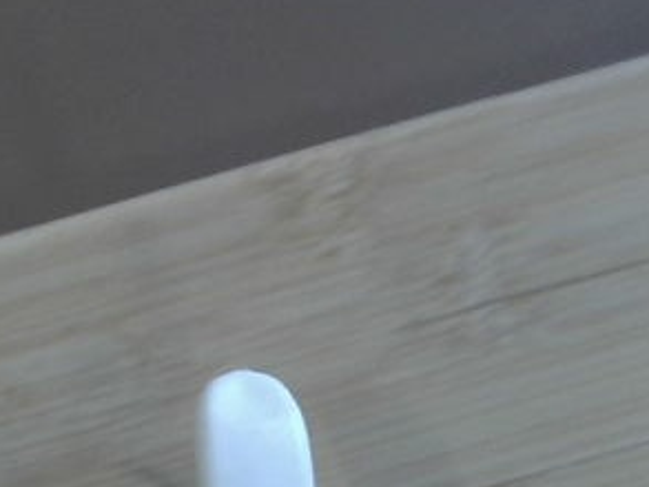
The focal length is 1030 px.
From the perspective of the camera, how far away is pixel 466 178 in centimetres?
21.3

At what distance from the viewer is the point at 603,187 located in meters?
0.22

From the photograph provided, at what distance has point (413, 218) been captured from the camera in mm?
211

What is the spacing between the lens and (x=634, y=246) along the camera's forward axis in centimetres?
21.8

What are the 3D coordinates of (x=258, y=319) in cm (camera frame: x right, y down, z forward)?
(-1.3, 1.5, 20.6)

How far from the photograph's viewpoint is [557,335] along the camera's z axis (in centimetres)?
21.5

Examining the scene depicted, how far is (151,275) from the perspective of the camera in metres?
0.20

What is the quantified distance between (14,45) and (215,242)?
6.2cm

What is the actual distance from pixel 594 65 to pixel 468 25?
0.03 metres

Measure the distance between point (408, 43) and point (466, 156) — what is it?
3.2 cm

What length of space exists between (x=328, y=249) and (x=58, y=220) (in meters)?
0.06

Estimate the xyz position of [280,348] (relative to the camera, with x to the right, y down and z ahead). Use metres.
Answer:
(-0.009, 0.021, 0.207)

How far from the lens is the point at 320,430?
8.19 inches

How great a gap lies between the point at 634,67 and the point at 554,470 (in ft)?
0.27

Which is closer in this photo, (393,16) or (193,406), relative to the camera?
(193,406)

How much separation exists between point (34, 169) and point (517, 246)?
102 mm

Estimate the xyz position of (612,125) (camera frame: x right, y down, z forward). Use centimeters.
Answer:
(5.8, -2.4, 21.8)

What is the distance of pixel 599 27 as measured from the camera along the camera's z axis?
0.23 m

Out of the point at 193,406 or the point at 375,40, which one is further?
the point at 375,40

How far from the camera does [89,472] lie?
20.1 cm
